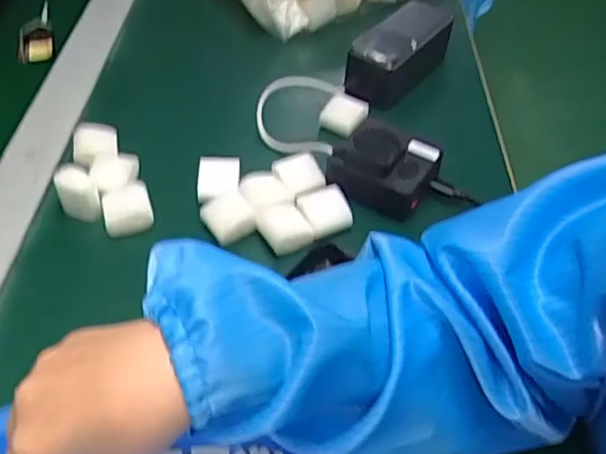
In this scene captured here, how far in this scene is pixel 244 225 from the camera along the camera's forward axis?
0.476m

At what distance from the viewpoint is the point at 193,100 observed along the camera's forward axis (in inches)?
27.28

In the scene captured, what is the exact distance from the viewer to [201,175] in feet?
1.643

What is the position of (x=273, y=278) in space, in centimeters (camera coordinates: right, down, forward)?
(-1.3, 2.3, 27.5)

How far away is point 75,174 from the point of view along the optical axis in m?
0.481

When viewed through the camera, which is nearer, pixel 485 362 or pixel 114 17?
pixel 485 362

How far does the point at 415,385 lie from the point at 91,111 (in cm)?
43.8

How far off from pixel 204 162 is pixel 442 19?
0.982 ft

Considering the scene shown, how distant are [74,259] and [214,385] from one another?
0.821 ft

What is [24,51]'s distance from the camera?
67.1 centimetres

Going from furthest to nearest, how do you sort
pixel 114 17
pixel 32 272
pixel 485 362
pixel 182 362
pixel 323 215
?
1. pixel 114 17
2. pixel 323 215
3. pixel 32 272
4. pixel 485 362
5. pixel 182 362

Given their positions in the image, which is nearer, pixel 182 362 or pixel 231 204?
pixel 182 362

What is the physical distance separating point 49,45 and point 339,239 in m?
0.425

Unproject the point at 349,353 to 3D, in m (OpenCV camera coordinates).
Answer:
(0.021, 0.057, 0.278)

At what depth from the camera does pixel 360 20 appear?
73.4cm

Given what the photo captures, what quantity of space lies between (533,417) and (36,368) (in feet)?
0.837

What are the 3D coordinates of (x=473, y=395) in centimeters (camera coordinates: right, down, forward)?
(9.2, 9.1, 33.5)

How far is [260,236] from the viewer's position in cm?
48.1

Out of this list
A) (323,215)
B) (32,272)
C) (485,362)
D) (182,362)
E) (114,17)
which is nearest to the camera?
(182,362)

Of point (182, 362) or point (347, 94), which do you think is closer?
point (182, 362)

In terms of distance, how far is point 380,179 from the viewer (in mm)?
489

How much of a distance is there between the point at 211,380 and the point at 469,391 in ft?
0.495

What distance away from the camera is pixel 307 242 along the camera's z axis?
1.561ft
